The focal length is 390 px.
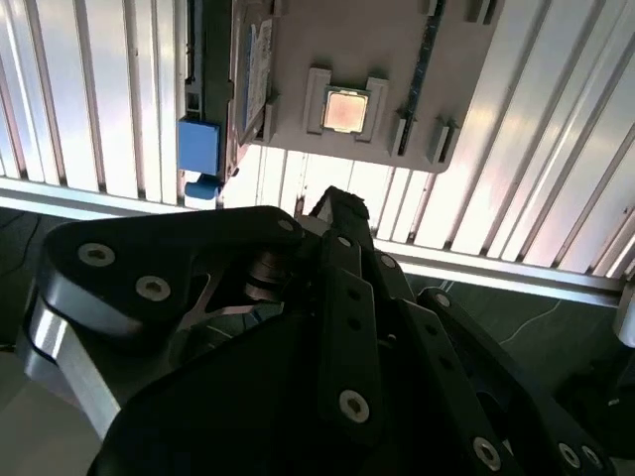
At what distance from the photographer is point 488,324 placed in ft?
5.227

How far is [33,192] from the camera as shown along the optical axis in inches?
15.83

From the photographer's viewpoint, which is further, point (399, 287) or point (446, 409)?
point (399, 287)

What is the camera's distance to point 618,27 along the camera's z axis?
0.991 feet

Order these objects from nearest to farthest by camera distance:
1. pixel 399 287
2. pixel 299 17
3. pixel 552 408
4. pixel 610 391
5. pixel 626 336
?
1. pixel 552 408
2. pixel 399 287
3. pixel 299 17
4. pixel 626 336
5. pixel 610 391

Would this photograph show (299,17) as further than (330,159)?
No

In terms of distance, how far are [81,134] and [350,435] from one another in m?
0.402

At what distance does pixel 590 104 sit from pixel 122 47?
0.400 meters

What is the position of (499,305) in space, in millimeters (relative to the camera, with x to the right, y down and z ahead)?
(721, 279, 1538)

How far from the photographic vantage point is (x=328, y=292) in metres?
0.093

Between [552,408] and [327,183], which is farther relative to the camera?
[327,183]

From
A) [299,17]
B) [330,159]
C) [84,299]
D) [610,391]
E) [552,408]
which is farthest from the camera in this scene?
[610,391]

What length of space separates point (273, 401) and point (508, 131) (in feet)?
1.158

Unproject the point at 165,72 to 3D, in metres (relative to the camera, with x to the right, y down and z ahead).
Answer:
(-0.130, -0.140, 0.337)

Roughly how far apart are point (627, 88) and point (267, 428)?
0.404m

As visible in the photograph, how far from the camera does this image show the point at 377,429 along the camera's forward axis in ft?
0.212

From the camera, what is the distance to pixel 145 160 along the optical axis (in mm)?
380

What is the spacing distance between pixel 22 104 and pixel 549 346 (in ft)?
6.210

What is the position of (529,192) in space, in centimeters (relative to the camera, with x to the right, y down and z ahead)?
(20.6, -4.1, 37.7)

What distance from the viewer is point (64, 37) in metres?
0.325

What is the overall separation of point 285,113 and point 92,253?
0.939ft

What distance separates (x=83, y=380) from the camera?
0.070 metres

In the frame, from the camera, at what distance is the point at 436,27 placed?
283 millimetres
